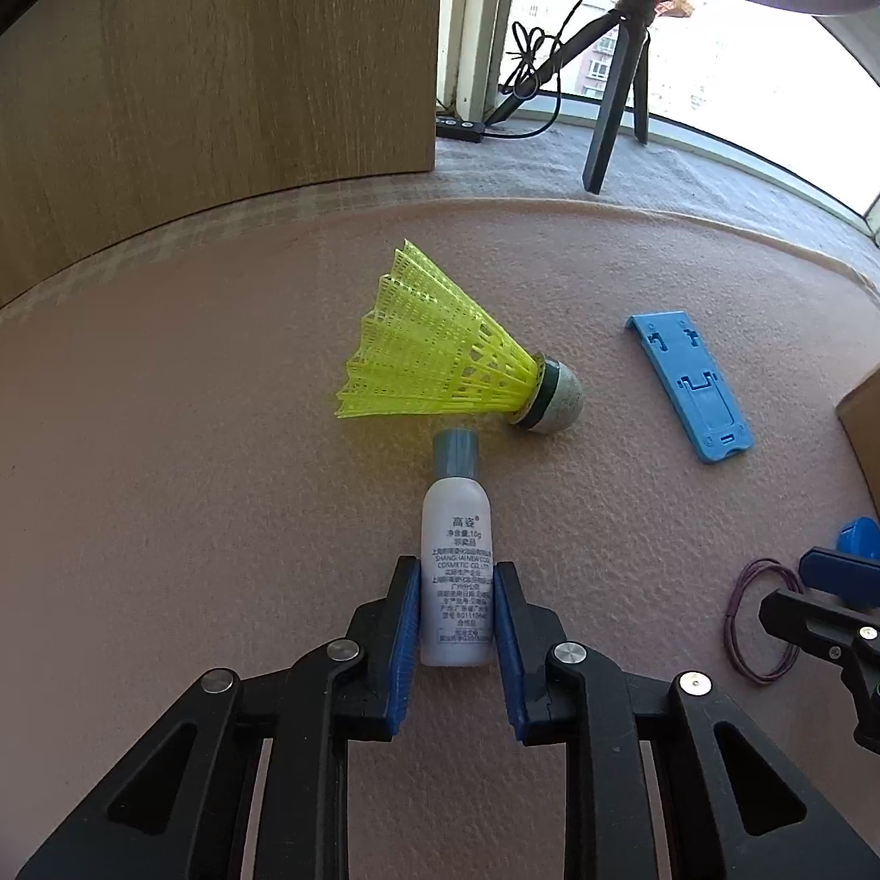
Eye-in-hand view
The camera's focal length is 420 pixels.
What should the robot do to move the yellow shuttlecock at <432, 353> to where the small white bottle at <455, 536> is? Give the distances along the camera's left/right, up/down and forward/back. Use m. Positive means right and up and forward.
[0.006, -0.051, 0.001]
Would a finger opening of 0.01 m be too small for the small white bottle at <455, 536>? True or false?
True
